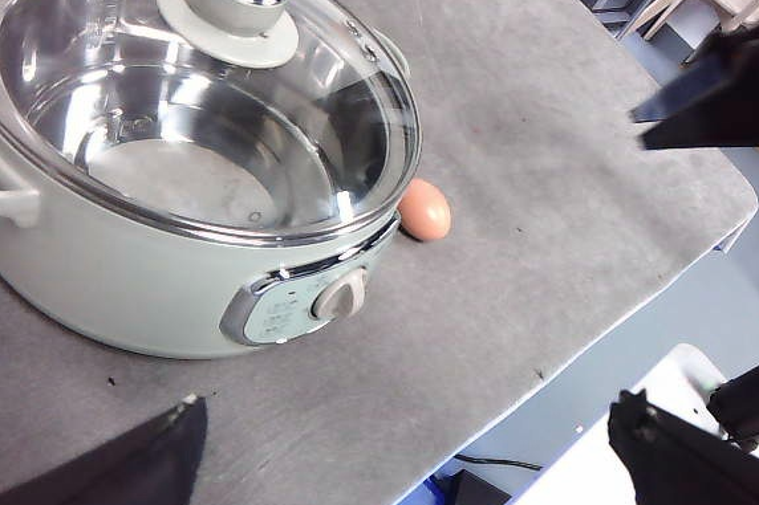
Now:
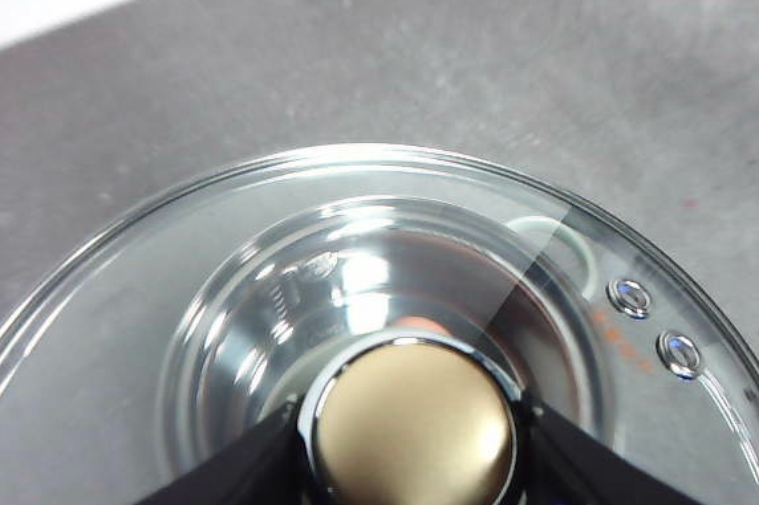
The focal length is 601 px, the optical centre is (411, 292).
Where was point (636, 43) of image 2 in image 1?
[448, 13]
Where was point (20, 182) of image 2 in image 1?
out of view
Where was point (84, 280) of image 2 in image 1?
out of view
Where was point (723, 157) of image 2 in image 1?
[504, 109]
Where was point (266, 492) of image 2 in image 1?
on the gripper
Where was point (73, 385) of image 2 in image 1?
out of view
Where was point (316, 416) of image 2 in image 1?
moved
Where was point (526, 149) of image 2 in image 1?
hidden
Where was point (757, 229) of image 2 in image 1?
[523, 163]
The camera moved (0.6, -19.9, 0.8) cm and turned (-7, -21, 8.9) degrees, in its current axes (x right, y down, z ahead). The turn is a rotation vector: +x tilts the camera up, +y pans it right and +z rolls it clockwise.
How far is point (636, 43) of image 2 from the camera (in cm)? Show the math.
Same point in image 1: (448, 13)
Lens distortion: small
Without the rotation = (448, 13) rotated by (7, 21, -8.9) degrees = (636, -133)
Parallax in y = -133 - 43 = -176 px
Pixels from centre = -133 - 292 = -425 px
Depth = (focal length × move down - pixels from centre × move ahead) / parallax = (601 × (-19.9) - (-425) × 0.8) / (-176) = (-11959.9 - (-340)) / (-176) = -11619.9 / (-176) = 66.0 cm
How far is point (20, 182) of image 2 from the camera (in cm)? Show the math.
Same point in image 1: out of view, so can't triangulate
Depth by eye ≈ 54.2 cm
